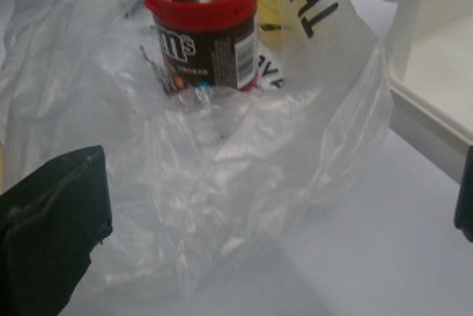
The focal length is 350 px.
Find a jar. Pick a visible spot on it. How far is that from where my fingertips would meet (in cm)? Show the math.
Where the fingertips would meet: at (279, 157), depth ≈ 11.2 cm
Jar: at (205, 21), depth ≈ 19.2 cm
Ahead = object depth − fingertip depth = 19.2 − 11.2 = 8.0 cm
Right of the fingertips ≈ -3.4 cm
Down from the fingertips ≈ -6.9 cm
Straight-line distance = √(ahead² + right² + down²) = √(8.0² + (-3.4)² + (-6.9)²) = 11.1 cm
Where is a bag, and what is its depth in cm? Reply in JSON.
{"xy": [192, 162], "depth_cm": 17.2}
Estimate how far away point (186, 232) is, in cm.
14.0
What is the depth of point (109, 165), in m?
0.17
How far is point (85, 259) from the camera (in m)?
0.08
